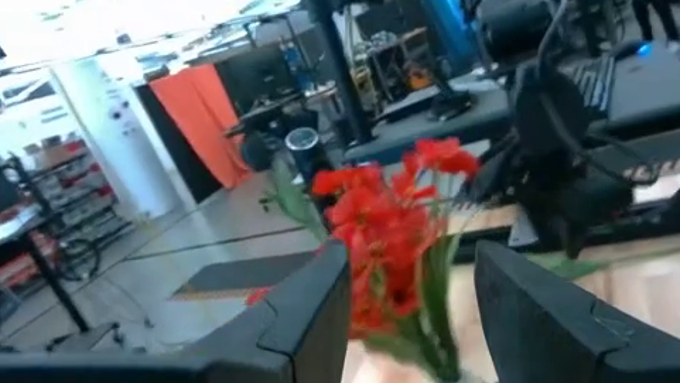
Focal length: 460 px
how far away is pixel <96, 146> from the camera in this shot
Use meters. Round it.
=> 5.53
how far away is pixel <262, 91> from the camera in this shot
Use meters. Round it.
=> 4.34
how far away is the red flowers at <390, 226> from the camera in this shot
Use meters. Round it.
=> 0.27
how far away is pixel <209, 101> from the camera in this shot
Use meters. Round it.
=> 5.59
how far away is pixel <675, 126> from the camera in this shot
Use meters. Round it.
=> 0.83
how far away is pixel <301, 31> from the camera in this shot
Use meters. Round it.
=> 5.41
